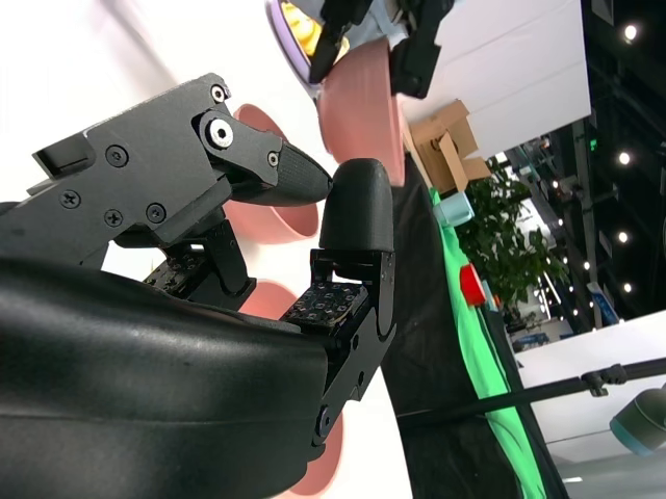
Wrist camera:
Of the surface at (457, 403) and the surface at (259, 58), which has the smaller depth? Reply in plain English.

In this photo, of the surface at (457, 403) and the surface at (259, 58), the one closer to the camera is the surface at (259, 58).

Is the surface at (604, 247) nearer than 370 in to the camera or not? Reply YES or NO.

YES

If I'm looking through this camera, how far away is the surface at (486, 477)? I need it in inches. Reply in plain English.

The z-distance from the camera to the surface at (486, 477) is 29.6 in.

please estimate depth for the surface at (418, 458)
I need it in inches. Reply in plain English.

The estimated depth of the surface at (418, 458) from the camera is 32.0 in.

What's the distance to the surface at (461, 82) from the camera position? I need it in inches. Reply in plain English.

From the look of it, the surface at (461, 82) is 83.8 in from the camera.

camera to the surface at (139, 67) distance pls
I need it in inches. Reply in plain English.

The photo places the surface at (139, 67) at a depth of 13.3 in.

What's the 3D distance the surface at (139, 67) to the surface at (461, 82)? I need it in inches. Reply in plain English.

distance from the surface at (139, 67) to the surface at (461, 82) is roughly 82.7 in

